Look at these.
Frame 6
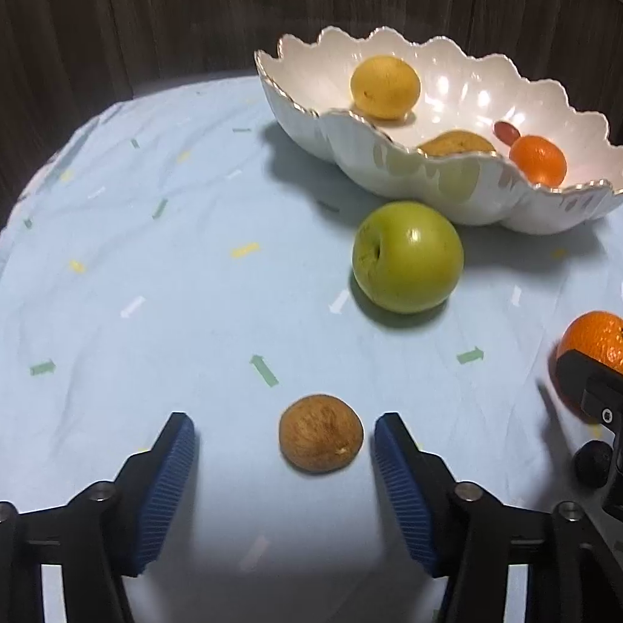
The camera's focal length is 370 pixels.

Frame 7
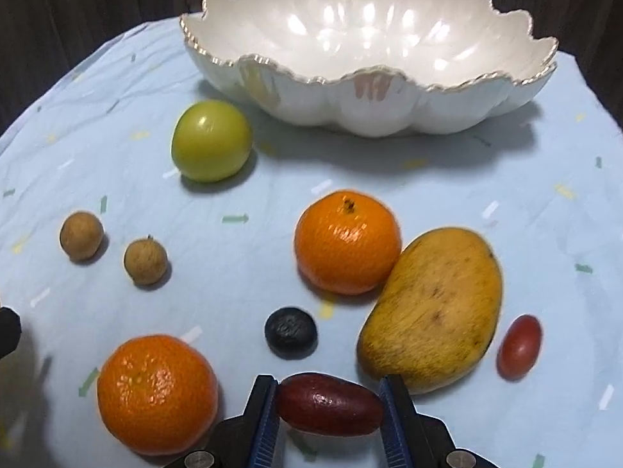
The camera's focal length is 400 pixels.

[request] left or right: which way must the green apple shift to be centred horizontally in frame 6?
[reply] Left.
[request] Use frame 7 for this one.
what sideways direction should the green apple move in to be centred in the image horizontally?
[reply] Right.
